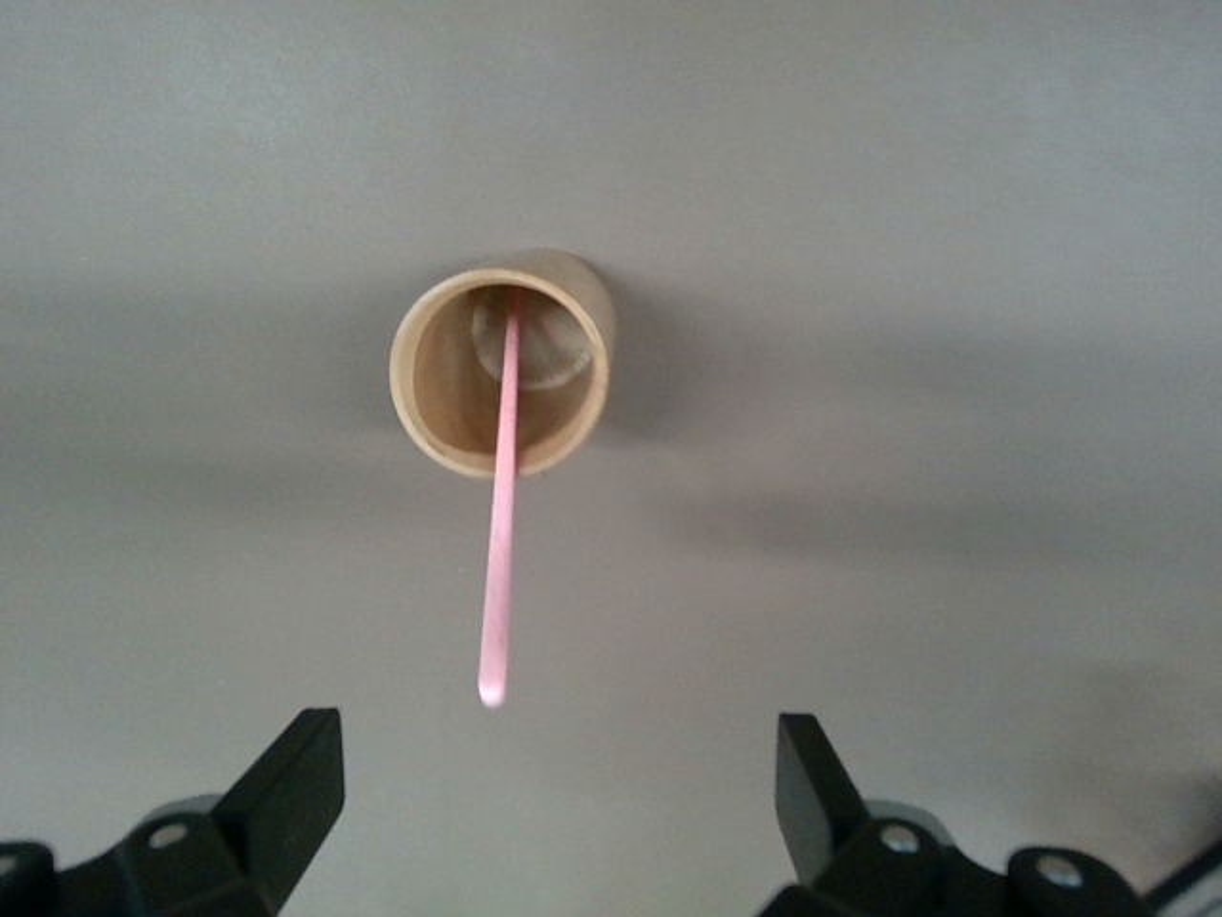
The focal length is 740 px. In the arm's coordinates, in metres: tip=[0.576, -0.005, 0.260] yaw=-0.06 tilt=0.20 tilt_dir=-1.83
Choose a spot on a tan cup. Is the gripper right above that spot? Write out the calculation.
Tan cup: at (447, 344)
Going straight down, the gripper lands at: (610, 424)
Error right in the picture ≈ -0.070 m
Error up in the picture ≈ 0.055 m
Picture right, in the arm's axes = (cos(yaw), sin(yaw)) = (cos(-0.06), sin(-0.06)) = (0.998, -0.060)
Picture up, in the arm's axes = (-sin(yaw), cos(yaw)) = (0.060, 0.998)
Move = error right × picture right + error up × picture up = -0.070 × (0.998, -0.060) + 0.055 × (0.060, 0.998) = (-0.067, 0.059) m
Goal = tip + move = (0.576, -0.005) + (-0.067, 0.059) = (0.509, 0.054) m
Distance to move = √((-0.067)² + 0.059²) = 0.089 m
Lined up (within 0.02 m)? 0.089 ≥ 0.02, so no
